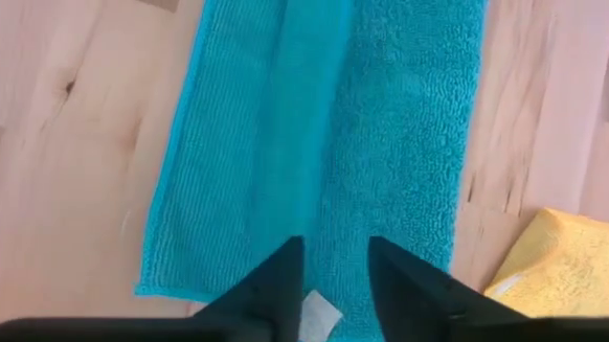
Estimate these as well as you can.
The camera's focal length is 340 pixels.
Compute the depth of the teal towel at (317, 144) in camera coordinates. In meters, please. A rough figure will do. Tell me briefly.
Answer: 0.17 metres from the camera.
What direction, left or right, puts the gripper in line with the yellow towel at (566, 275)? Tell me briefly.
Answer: Right, no doubt.
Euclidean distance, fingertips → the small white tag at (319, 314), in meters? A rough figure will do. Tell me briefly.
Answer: Roughly 0.08 metres.
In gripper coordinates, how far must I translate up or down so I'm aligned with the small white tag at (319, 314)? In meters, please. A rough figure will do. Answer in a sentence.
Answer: The TCP, moving up or down in the tool frame to center on the small white tag at (319, 314), needs to go 0.06 metres down.
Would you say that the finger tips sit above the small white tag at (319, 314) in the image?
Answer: Yes.
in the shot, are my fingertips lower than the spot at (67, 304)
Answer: No.
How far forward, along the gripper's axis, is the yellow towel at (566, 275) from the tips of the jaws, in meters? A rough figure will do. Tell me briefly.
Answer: Approx. 0.08 metres.
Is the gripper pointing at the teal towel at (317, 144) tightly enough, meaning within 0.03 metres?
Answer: yes
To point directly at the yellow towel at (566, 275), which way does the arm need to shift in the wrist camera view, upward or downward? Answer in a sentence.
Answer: Head down to aim at the yellow towel at (566, 275).
